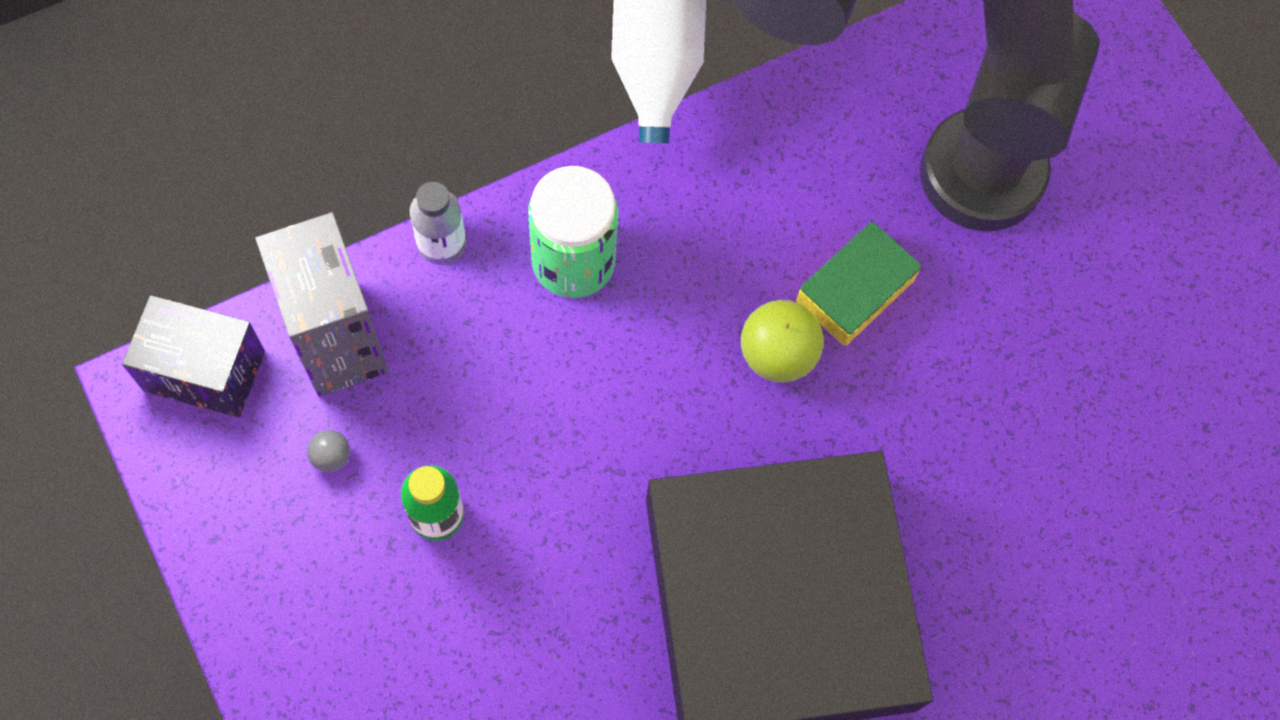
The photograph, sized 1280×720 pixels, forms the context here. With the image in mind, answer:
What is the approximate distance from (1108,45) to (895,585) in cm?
65.8

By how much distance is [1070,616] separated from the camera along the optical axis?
144.5 centimetres

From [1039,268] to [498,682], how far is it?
0.67 m

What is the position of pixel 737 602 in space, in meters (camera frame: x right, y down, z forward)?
(0.085, 0.211, 1.363)

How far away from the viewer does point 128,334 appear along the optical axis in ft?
7.78

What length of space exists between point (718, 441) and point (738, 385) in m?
0.06

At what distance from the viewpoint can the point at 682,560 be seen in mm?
1373

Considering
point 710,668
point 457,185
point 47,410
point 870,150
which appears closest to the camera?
point 710,668

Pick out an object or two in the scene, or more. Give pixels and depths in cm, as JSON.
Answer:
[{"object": "jar", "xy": [573, 231], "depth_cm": 141.1}]

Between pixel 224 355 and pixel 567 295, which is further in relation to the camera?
pixel 567 295

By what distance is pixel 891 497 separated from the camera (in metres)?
1.40

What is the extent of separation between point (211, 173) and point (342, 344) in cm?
118.0

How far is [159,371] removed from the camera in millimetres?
1410

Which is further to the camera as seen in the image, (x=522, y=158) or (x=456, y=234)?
(x=522, y=158)

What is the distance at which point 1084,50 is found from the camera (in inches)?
54.73

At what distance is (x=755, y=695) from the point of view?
4.383ft

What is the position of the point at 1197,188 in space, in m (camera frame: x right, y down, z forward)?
(0.569, -0.175, 1.601)

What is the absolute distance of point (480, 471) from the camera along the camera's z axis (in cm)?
147.0
